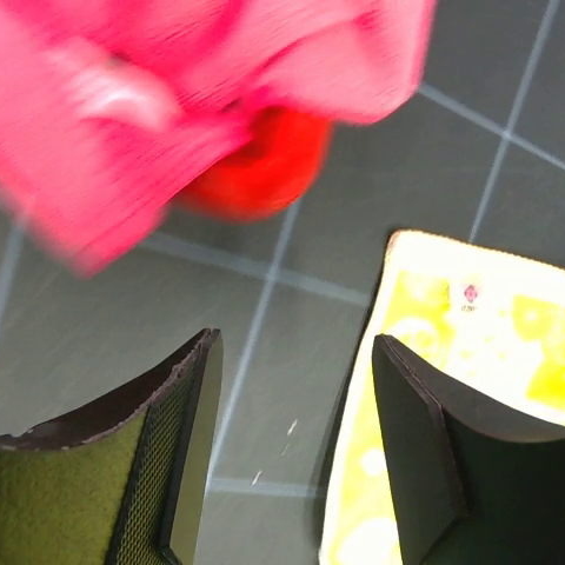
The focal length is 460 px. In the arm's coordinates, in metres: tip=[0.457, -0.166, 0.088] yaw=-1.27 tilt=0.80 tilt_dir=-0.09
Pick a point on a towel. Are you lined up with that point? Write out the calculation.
Towel: pixel (90, 106)
Spot straight below the gripper: (242, 302)
Offset right in the image ≈ -0.056 m
Offset up in the image ≈ 0.065 m
Image right, in the arm's axes = (cos(yaw), sin(yaw)) = (cos(-1.27), sin(-1.27)) = (0.296, -0.955)
Image up, in the arm's axes = (-sin(yaw), cos(yaw)) = (0.955, 0.296)
Move = offset right · image right + offset up · image up = -0.056 · (0.296, -0.955) + 0.065 · (0.955, 0.296) = (0.045, 0.073) m
Goal = tip + move = (0.457, -0.166) + (0.045, 0.073) = (0.502, -0.093) m
Length of the move = √(0.045² + 0.073²) = 0.086 m
Lined up (within 0.02 m)? 0.086 ≥ 0.02, so no
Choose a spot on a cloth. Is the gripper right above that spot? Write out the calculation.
Cloth: pixel (519, 328)
Spot straight below the gripper: (242, 302)
Offset right in the image ≈ 0.170 m
Offset up in the image ≈ -0.028 m
Image right, in the arm's axes = (cos(yaw), sin(yaw)) = (cos(-1.27), sin(-1.27)) = (0.296, -0.955)
Image up, in the arm's axes = (-sin(yaw), cos(yaw)) = (0.955, 0.296)
Move = offset right · image right + offset up · image up = 0.170 · (0.296, -0.955) + (-0.028) · (0.955, 0.296) = (0.024, -0.171) m
Goal = tip + move = (0.457, -0.166) + (0.024, -0.171) = (0.481, -0.337) m
Length of the move = √(0.024² + (-0.171)²) = 0.173 m
Lined up (within 0.02 m)? 0.173 ≥ 0.02, so no
